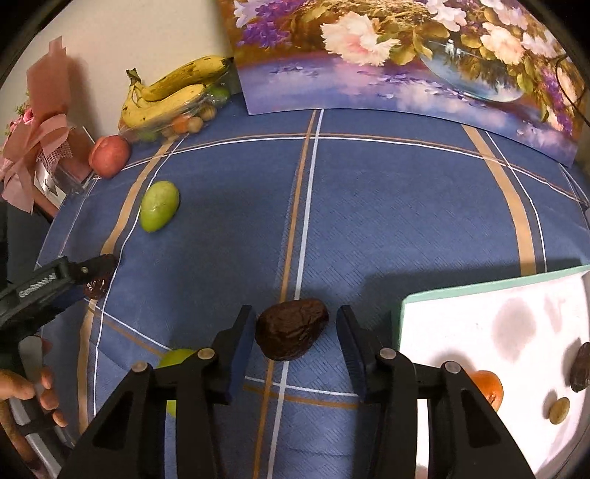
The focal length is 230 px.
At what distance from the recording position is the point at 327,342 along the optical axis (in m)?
0.131

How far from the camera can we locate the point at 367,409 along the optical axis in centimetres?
10.7

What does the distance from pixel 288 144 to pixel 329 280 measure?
14.7 cm

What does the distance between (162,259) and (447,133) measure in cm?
33.0

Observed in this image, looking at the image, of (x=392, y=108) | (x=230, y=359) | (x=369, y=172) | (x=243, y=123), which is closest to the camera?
(x=230, y=359)

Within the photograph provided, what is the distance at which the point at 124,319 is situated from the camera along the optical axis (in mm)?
161

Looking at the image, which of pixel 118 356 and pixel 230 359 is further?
pixel 118 356

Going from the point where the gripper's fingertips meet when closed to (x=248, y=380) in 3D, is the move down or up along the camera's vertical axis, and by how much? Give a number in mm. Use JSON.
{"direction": "down", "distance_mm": 46}

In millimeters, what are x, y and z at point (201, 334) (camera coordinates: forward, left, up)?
(146, 66, -59)

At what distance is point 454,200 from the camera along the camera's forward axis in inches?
5.96

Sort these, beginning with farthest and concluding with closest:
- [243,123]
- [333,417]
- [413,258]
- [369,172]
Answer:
1. [243,123]
2. [369,172]
3. [413,258]
4. [333,417]

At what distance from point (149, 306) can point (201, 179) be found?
0.135 metres

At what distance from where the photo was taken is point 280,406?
0.385ft

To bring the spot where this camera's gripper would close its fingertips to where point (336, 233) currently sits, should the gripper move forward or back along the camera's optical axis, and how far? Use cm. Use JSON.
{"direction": "forward", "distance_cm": 3.0}

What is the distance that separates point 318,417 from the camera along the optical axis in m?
0.111

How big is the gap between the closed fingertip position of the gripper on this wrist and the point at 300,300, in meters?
0.009

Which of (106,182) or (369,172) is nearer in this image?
(369,172)

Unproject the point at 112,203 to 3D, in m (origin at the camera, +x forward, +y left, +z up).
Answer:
(0.244, 0.262, 0.071)

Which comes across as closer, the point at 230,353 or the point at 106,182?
the point at 230,353

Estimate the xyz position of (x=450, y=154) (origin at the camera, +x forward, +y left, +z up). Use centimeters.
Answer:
(17.4, -15.9, 10.0)

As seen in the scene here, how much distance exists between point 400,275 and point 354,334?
0.235ft

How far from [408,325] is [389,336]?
0.014m

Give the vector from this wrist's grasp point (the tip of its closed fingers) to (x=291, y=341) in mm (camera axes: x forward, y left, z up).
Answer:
(-17, 2, -10)

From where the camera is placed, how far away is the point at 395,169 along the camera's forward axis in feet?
0.575

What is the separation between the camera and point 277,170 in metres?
0.197

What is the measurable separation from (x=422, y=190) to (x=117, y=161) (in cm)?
42.5

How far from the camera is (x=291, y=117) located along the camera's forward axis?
0.778 ft
